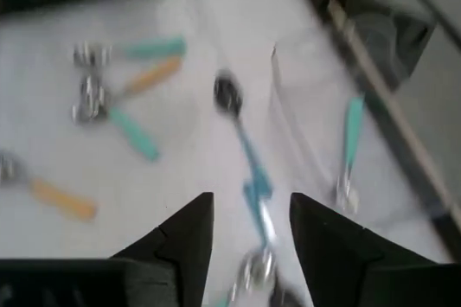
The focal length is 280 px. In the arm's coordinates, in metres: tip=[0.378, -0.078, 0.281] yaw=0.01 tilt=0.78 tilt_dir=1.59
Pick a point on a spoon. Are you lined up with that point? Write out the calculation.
Spoon: pixel (6, 174)
Going straight down, the gripper lands at: (236, 259)
Error right in the image ~ -0.337 m
Error up in the image ~ 0.117 m
Image right, in the arm's axes = (cos(yaw), sin(yaw)) = (cos(0.01), sin(0.01)) = (1.000, 0.010)
Image up, in the arm's axes = (-sin(yaw), cos(yaw)) = (-0.010, 1.000)
Move = error right * image right + error up * image up = -0.337 * (1.000, 0.010) + 0.117 * (-0.010, 1.000) = (-0.338, 0.114) m
Target = tip + move = (0.378, -0.078) + (-0.338, 0.114) = (0.040, 0.036) m
Distance to move = sqrt((-0.338)**2 + 0.114**2) = 0.357 m
Lined up (within 0.02 m)? 0.357 >= 0.02, so no
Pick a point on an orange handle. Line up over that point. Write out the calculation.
Orange handle: pixel (73, 204)
Going straight down, the gripper lands at: (236, 259)
Error right in the image ~ -0.225 m
Error up in the image ~ 0.071 m
Image right, in the arm's axes = (cos(yaw), sin(yaw)) = (cos(0.01), sin(0.01)) = (1.000, 0.010)
Image up, in the arm's axes = (-sin(yaw), cos(yaw)) = (-0.010, 1.000)
Move = error right * image right + error up * image up = -0.225 * (1.000, 0.010) + 0.071 * (-0.010, 1.000) = (-0.226, 0.069) m
Target = tip + move = (0.378, -0.078) + (-0.226, 0.069) = (0.152, -0.009) m
Distance to move = sqrt((-0.226)**2 + 0.069**2) = 0.236 m
Lined up to begin with (within 0.02 m)? 0.236 >= 0.02, so no
